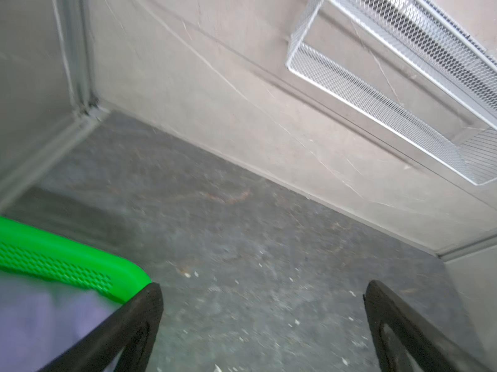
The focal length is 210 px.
- The green basket near column 81, row 269 right of hand? Answer yes or no.
= no
- Which lateral side of the fingertips, as seen in the photo, is the lavender cloth near column 29, row 316 on?
= left
